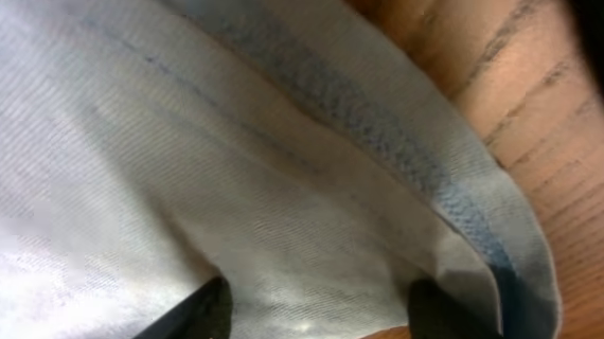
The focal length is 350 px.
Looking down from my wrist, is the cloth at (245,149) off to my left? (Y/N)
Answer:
Y.
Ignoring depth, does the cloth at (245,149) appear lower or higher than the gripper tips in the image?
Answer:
Higher.
